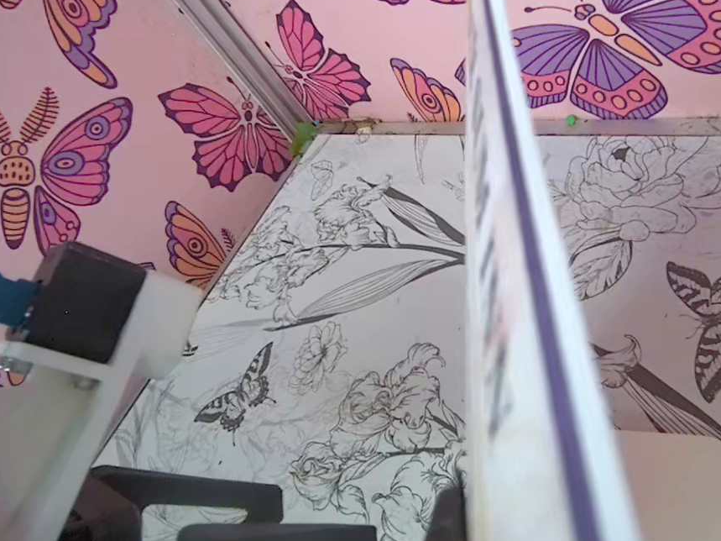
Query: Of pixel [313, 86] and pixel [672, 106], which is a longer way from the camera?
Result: Pixel [313, 86] is the farther one.
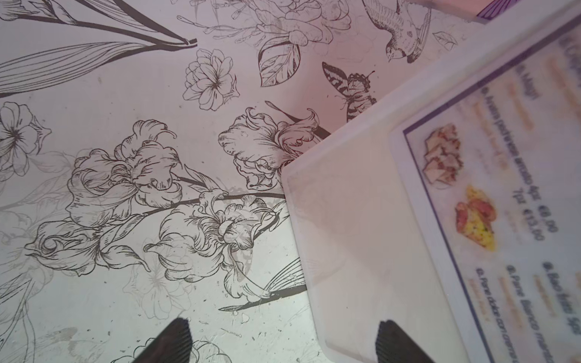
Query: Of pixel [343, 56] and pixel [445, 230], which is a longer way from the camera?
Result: Pixel [343, 56] is the farther one.
